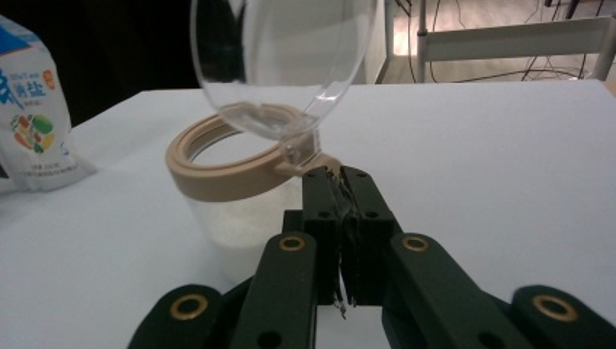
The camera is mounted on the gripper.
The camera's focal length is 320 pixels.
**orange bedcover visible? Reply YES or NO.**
NO

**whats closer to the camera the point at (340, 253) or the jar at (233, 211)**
point at (340, 253)

